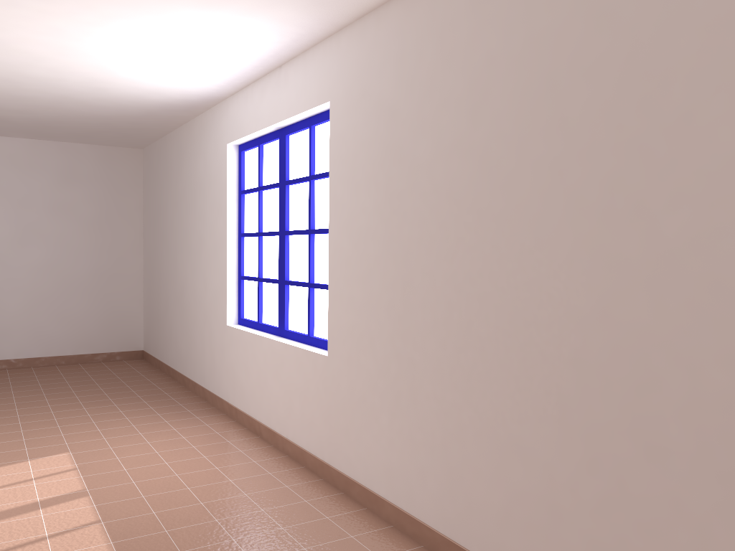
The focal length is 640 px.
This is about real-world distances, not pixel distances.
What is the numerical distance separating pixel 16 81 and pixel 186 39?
1764 mm

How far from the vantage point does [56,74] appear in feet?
14.4

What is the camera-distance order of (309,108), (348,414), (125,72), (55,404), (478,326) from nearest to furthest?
(478,326), (348,414), (309,108), (125,72), (55,404)

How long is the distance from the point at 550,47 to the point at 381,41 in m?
1.13

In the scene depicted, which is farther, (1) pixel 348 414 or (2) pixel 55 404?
(2) pixel 55 404

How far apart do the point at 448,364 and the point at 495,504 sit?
575mm

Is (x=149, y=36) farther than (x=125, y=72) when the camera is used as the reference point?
No

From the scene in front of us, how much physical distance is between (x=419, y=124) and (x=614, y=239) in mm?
1160

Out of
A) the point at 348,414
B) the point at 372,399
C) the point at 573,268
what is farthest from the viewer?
the point at 348,414

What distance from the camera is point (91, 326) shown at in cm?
733

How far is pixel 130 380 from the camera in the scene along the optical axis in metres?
6.33

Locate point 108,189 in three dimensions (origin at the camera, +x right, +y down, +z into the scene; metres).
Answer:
(-3.00, -1.00, 7.37)

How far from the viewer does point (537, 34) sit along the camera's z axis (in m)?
2.23

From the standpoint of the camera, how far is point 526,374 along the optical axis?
7.53 feet

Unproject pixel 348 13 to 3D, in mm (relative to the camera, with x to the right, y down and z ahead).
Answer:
(-96, -1316, 3202)

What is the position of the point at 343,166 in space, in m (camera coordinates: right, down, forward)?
(-0.13, -0.59, 3.43)

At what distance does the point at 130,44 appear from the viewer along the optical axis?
3707mm

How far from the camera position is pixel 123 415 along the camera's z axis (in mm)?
4988

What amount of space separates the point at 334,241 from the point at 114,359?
16.3ft

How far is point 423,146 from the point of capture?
2.81 meters

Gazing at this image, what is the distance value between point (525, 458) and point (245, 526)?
1446 millimetres

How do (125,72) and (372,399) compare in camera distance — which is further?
(125,72)

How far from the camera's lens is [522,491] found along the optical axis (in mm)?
2316
